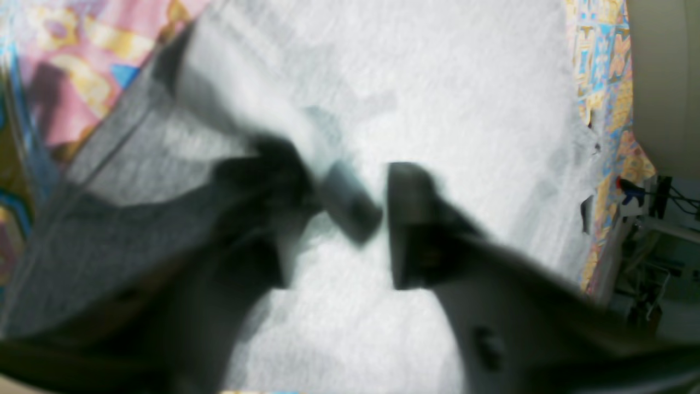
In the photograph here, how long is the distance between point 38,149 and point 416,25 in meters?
0.174

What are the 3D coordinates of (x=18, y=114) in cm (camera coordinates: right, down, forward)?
(-9.2, -2.3, 7.9)

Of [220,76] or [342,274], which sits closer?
[220,76]

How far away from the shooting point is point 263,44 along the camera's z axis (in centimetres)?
11.8

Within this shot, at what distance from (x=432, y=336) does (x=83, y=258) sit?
23.5 cm

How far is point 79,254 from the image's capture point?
0.087 metres

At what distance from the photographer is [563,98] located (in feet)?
1.120

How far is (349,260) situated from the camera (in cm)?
16.9

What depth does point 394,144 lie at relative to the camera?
177 mm

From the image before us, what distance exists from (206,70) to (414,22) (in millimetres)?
122

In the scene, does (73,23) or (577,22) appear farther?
(577,22)

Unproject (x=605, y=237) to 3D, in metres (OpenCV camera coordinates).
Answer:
(0.570, 0.084, 0.670)

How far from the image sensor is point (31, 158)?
82 millimetres

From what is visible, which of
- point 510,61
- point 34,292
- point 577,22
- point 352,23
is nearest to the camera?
point 34,292

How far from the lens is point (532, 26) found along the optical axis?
259 millimetres

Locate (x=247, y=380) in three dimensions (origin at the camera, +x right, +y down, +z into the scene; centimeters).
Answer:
(-5.1, 8.5, 14.0)

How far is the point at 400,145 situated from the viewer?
180 mm

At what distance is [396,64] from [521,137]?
18.6 cm

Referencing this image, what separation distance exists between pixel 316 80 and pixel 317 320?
123mm

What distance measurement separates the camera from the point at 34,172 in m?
0.083

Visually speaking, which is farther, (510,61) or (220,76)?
(510,61)

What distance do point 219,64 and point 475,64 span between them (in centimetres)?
18.3

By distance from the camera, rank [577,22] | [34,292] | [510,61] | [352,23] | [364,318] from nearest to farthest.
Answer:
1. [34,292]
2. [352,23]
3. [364,318]
4. [510,61]
5. [577,22]
